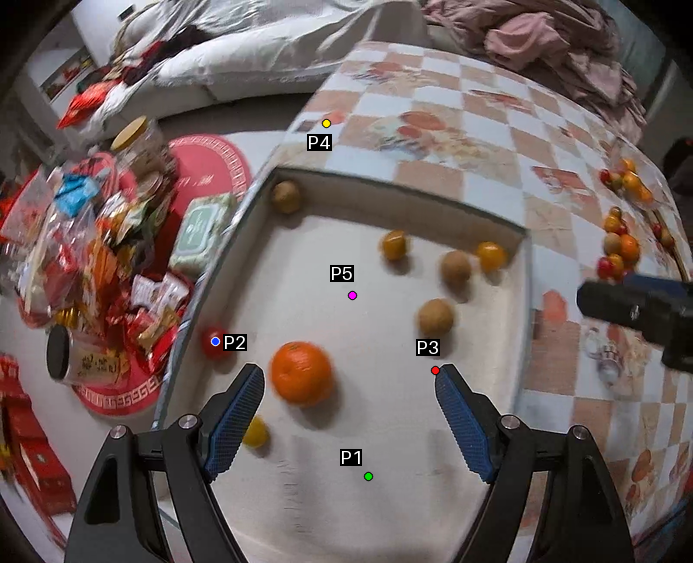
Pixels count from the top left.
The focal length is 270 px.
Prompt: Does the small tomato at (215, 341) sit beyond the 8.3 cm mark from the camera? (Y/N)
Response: Y

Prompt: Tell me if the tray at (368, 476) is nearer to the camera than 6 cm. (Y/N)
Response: N

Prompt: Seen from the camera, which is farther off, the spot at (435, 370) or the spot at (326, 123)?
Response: the spot at (326, 123)

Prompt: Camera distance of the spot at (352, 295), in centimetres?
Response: roughly 18.6 cm

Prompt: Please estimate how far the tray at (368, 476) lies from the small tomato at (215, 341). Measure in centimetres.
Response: roughly 13.4 cm

